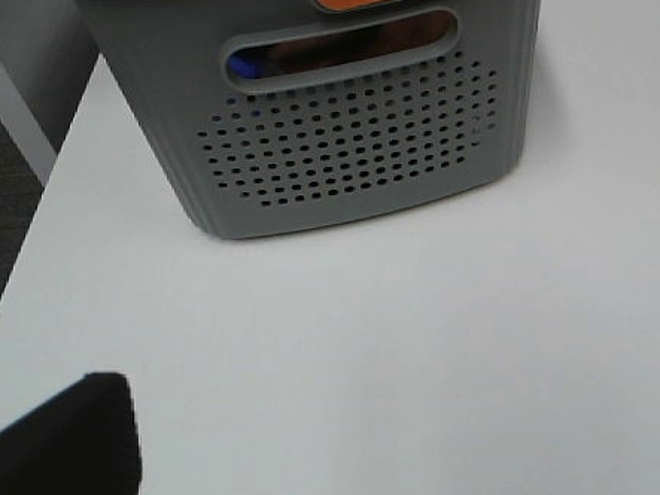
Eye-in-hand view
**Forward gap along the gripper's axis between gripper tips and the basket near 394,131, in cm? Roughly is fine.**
32 centimeters

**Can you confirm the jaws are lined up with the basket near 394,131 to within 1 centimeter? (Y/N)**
N

